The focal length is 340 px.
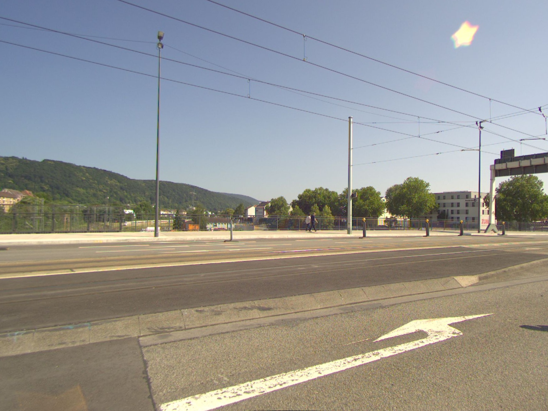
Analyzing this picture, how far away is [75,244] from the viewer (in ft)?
54.4

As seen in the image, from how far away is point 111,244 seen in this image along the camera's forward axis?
16.3 meters

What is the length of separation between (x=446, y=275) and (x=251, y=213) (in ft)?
76.6

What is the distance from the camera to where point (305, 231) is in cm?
2677

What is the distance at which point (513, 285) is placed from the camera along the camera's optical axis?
6.68m

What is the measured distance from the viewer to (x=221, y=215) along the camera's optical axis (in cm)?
2803

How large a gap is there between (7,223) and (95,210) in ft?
16.0

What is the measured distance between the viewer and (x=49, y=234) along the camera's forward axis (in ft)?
67.2

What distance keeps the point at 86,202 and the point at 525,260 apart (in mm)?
24995

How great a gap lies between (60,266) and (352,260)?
7.10 meters

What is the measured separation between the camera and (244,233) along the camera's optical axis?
23610 mm

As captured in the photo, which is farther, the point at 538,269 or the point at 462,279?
the point at 538,269

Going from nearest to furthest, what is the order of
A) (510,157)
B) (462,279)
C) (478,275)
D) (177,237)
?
(462,279), (478,275), (177,237), (510,157)

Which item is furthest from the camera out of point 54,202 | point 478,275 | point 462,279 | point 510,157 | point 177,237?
point 510,157

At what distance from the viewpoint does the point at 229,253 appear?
10.5 m

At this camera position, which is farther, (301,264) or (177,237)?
(177,237)

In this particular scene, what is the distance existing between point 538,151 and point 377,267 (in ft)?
124

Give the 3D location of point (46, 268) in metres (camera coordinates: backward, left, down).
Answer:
(-7.58, 4.94, 1.31)

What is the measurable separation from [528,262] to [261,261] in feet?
25.6

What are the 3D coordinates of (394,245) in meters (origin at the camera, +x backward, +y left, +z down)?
(-13.30, -4.85, 1.54)

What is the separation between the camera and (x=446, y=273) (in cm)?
701

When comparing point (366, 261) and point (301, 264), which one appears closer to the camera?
point (301, 264)

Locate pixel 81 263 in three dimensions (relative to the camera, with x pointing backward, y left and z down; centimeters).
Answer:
(-837, 464, 134)
